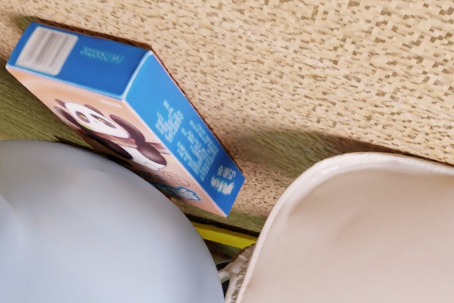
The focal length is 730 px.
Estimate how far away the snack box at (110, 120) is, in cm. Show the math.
Edge pixels: (18, 40), (243, 183)
True size ≈ 16.3 cm
Apparent size = √((243 − 18)² + (183 − 40)²) = 267 px
Distance from the camera = focal length × true size / apparent size = 730 × 16.3 / 267 = 44.6 cm
